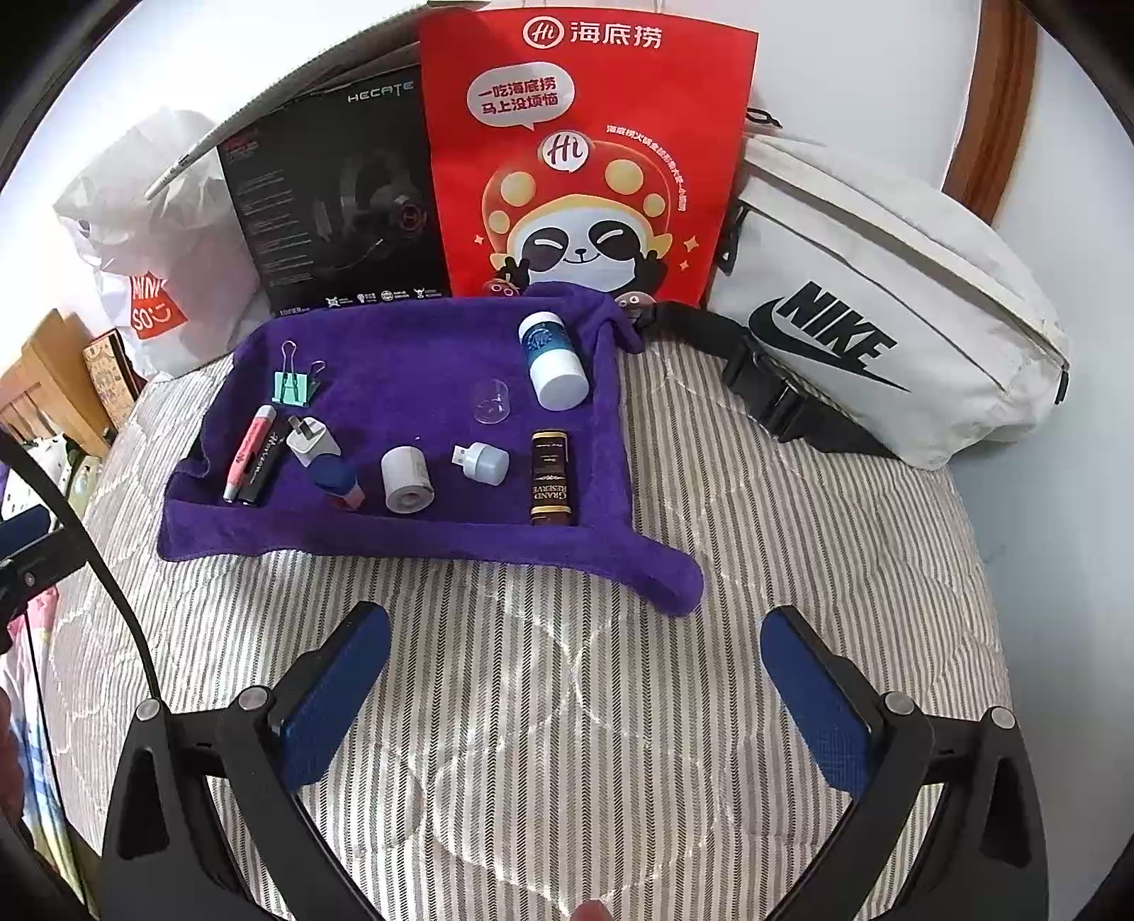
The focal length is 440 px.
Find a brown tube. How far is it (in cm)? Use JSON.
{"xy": [551, 479], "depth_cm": 26.4}
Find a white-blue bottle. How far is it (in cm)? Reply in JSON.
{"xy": [553, 362], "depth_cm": 28.4}
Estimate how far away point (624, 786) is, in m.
0.18
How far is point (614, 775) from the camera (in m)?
0.19
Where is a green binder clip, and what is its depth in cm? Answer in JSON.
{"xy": [293, 388], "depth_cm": 30.0}
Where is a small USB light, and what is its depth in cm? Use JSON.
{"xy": [484, 461], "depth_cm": 25.6}
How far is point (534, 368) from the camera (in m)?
0.29
